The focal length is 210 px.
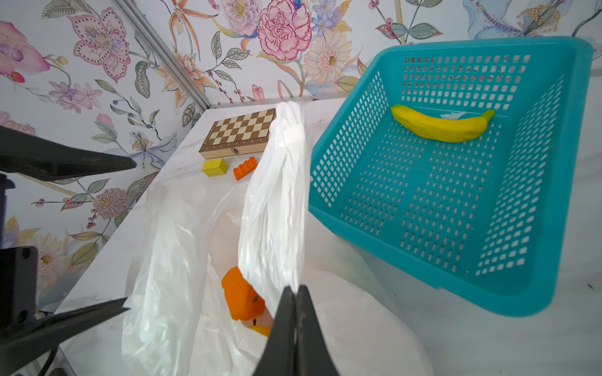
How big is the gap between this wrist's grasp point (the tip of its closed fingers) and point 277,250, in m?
0.020

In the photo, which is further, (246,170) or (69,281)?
(69,281)

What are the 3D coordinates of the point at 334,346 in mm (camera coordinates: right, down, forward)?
(38, 147, 195)

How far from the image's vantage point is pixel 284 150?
0.109 metres

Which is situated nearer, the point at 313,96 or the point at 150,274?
the point at 150,274

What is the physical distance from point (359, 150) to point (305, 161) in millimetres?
319

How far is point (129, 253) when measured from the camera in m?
0.527

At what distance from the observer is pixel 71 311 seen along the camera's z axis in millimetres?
146

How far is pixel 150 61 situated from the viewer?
69.1 cm

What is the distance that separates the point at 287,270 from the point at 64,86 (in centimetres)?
77.2

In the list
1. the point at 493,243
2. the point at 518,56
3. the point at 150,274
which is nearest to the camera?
the point at 150,274

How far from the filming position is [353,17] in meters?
0.448

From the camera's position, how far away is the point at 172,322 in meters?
0.135

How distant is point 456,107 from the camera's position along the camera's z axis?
38.3 cm

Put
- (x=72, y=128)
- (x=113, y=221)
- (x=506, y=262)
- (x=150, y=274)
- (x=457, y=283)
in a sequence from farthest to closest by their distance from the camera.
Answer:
(x=113, y=221) → (x=72, y=128) → (x=506, y=262) → (x=457, y=283) → (x=150, y=274)

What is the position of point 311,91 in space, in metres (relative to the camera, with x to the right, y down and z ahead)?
(0.053, -0.242, 0.626)

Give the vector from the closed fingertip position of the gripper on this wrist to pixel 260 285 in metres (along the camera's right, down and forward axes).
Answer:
(-0.016, 0.001, 0.012)

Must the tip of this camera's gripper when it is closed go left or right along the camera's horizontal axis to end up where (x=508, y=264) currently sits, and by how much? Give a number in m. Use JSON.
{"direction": "right", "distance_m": 0.206}

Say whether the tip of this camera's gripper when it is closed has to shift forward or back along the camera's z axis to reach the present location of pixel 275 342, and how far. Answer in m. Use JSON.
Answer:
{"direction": "back", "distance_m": 0.031}

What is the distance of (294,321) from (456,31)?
551 mm

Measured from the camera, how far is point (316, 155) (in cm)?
32.4

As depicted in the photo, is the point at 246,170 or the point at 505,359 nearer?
the point at 505,359

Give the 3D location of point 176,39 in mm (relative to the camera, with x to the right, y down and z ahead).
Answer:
(-370, -411, 667)

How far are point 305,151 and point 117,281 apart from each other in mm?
609

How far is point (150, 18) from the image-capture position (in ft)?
2.094

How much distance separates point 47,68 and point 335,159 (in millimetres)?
717

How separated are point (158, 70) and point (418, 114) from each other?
2.611 feet
